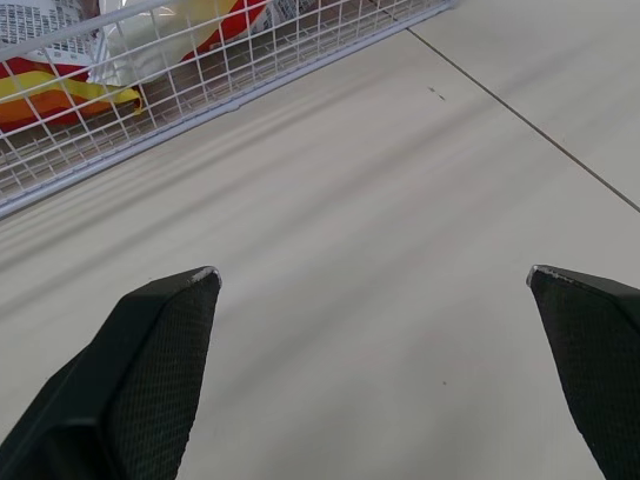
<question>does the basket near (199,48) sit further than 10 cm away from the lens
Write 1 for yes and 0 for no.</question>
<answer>1</answer>
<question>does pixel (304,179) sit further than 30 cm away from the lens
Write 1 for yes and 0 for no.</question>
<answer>0</answer>
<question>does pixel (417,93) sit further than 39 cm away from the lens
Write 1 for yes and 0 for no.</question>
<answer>0</answer>
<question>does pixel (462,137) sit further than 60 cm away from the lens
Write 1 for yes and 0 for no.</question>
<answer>0</answer>
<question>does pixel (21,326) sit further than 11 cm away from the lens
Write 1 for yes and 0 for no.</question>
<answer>1</answer>
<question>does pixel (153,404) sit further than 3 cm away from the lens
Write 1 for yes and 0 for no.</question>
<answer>1</answer>
